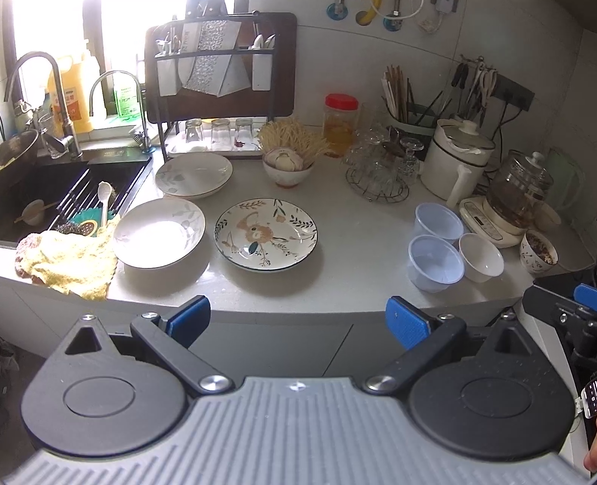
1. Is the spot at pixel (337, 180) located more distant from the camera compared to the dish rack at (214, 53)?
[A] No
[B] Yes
B
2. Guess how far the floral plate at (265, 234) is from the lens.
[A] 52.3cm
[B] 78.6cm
A
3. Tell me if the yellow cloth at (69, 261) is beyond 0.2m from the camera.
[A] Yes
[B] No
A
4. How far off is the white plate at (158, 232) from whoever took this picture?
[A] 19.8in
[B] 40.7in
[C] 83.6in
A
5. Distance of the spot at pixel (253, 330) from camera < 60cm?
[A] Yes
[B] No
A
